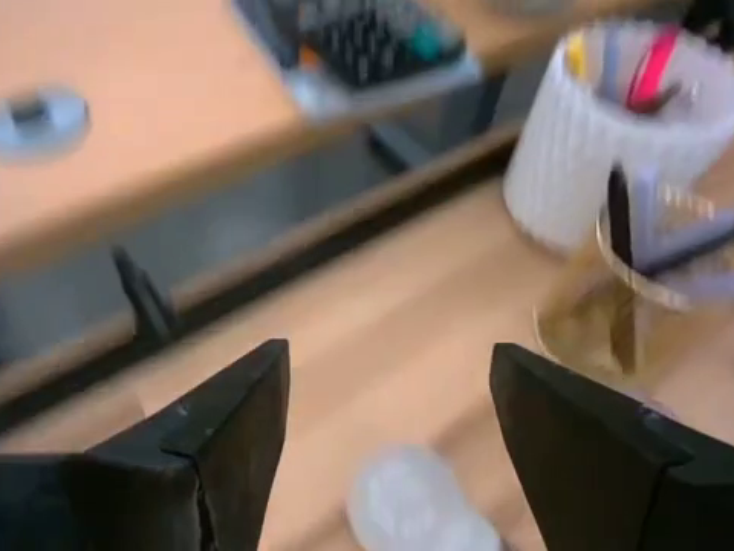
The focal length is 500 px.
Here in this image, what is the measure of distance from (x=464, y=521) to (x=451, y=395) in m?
0.10

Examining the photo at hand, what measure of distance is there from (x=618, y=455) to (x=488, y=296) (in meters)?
0.31

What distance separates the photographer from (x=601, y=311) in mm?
290

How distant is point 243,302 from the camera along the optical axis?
34.0cm

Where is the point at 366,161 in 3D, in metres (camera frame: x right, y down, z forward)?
(-0.001, -0.097, 0.424)

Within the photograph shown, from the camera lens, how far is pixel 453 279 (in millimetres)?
376

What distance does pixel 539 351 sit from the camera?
13.49 inches

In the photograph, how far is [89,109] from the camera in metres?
0.36

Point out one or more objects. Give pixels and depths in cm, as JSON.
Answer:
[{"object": "lightbulb", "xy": [413, 498], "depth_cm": 22.8}]

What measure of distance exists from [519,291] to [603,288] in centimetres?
9.6

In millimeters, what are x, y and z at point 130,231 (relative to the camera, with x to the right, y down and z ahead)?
(-154, -28, 312)

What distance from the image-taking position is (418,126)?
0.44 meters

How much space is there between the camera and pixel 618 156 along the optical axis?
305mm

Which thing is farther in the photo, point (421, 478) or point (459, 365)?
point (459, 365)

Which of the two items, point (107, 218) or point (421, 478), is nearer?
point (421, 478)

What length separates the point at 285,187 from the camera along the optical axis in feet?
1.25

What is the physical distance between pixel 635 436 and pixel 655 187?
9.83 inches

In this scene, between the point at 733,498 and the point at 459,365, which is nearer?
the point at 733,498
